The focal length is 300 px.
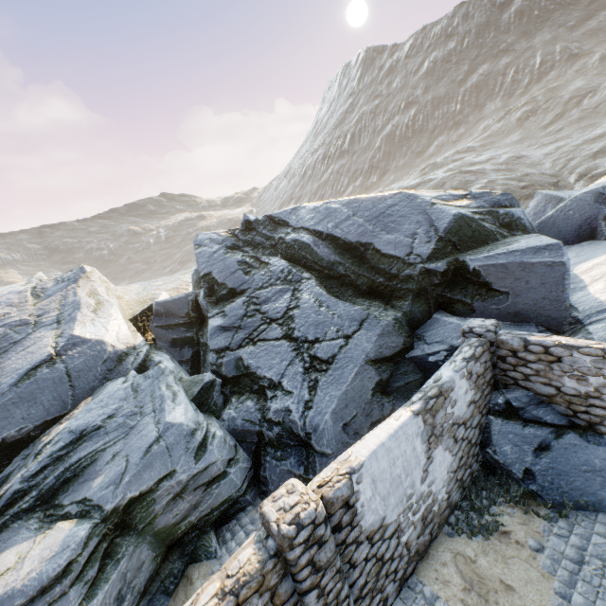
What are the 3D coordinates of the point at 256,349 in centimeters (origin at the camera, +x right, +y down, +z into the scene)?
(-144, 144, 931)

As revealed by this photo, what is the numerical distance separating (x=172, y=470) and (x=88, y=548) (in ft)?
5.82

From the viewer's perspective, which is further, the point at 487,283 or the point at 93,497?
the point at 487,283

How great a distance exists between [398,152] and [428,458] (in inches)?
2919

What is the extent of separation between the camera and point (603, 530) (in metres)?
5.59

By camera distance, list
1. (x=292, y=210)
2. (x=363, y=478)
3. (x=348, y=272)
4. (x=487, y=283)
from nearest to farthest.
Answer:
(x=363, y=478) < (x=487, y=283) < (x=348, y=272) < (x=292, y=210)

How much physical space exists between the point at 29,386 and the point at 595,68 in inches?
2903

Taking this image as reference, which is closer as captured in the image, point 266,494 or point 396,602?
point 396,602

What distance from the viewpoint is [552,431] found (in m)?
6.60

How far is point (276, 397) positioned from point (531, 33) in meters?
86.7

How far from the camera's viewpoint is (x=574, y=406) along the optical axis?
21.1ft

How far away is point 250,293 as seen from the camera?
11.2 metres

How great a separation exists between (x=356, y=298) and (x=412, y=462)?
5.88 meters

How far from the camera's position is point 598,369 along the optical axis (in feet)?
19.4

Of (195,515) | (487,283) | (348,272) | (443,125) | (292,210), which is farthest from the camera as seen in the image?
(443,125)

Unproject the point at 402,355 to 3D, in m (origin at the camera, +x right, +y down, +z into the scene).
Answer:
(3.00, 1.58, 9.09)

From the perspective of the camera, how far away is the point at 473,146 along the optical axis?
155ft

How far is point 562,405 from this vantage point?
658 centimetres

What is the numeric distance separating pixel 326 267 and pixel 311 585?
9.02m

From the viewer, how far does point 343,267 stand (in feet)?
36.5

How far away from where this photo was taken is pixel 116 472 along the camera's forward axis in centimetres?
667

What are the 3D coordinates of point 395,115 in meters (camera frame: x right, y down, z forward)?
(21.94, -44.44, 72.00)
